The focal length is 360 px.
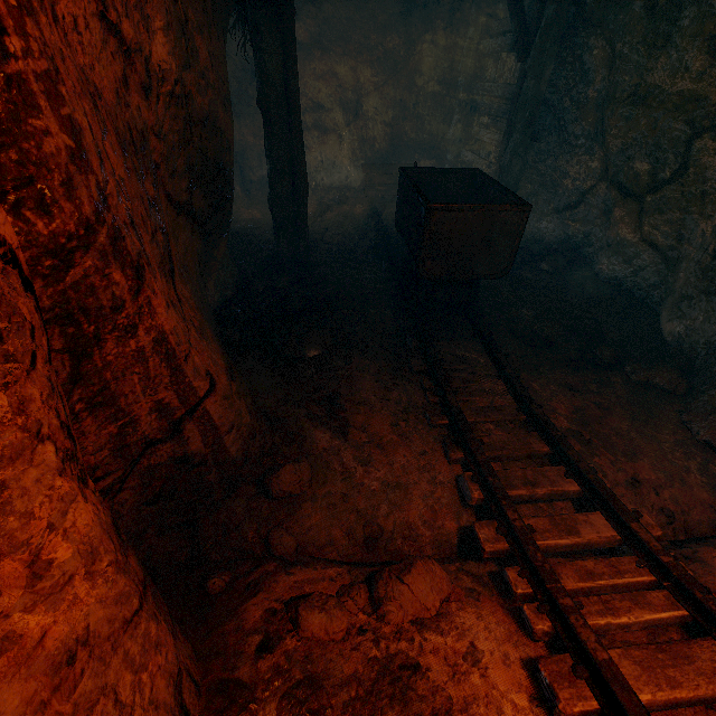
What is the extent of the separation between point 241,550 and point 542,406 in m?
2.76

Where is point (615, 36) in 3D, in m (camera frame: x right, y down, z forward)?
(3.46, -4.32, 4.81)

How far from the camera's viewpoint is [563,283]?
5.63 meters

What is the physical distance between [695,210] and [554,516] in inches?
168

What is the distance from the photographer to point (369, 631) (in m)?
1.82

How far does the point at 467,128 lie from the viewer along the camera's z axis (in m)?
9.21

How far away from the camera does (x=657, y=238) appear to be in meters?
4.73

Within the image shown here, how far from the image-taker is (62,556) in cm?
113

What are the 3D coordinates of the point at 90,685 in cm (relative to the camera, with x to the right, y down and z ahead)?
(-82, 100, 110)

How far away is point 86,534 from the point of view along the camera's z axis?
122 cm

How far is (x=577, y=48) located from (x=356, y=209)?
4.36 metres

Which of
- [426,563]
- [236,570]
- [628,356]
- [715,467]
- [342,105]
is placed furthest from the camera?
[342,105]

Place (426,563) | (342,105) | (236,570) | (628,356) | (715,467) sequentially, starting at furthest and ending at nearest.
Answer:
(342,105)
(628,356)
(715,467)
(236,570)
(426,563)

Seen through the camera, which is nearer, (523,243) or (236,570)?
(236,570)

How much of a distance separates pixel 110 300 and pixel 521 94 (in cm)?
694

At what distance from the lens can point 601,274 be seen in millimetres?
5648

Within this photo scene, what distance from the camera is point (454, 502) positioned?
105 inches

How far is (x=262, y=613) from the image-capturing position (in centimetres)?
181

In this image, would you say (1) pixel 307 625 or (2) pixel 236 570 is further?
(2) pixel 236 570

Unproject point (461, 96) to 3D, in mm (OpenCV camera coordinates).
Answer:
(2464, -6219, 8523)

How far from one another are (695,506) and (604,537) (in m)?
1.10

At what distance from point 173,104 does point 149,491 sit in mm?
2543

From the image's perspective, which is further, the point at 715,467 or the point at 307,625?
the point at 715,467
